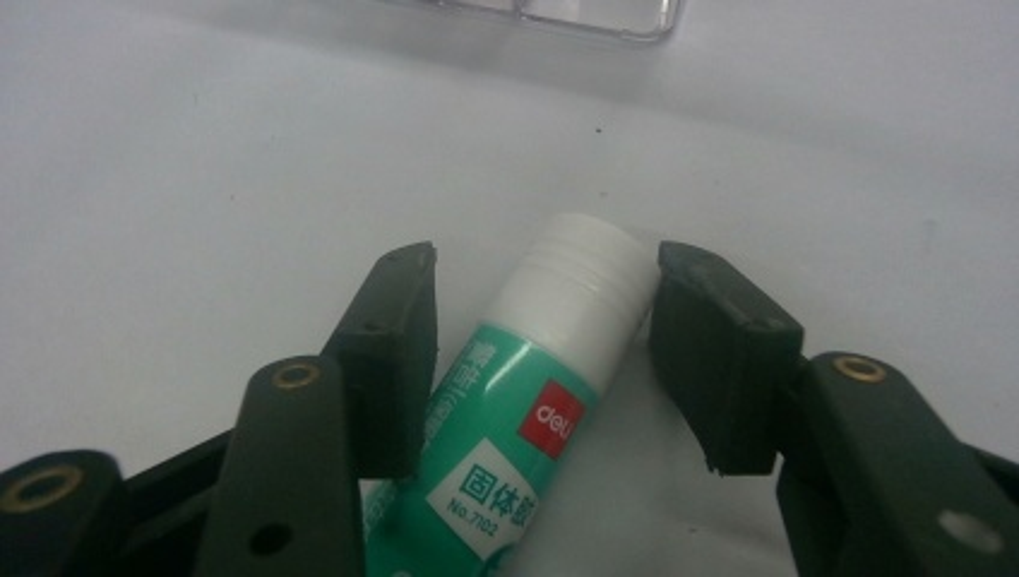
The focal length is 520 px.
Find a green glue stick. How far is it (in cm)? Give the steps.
Location: (529, 397)
Opposite edges: (447, 373), (565, 446)
Span in pixels = sqrt((565 - 447)^2 + (446 - 373)^2) = 139 px
Real span: about 2.2 cm
Depth = focal length * real span / span in pixels = 520 * 2.2 / 139 = 8.2 cm
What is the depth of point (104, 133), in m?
0.15
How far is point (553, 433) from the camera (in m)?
0.08
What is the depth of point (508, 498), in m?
0.08
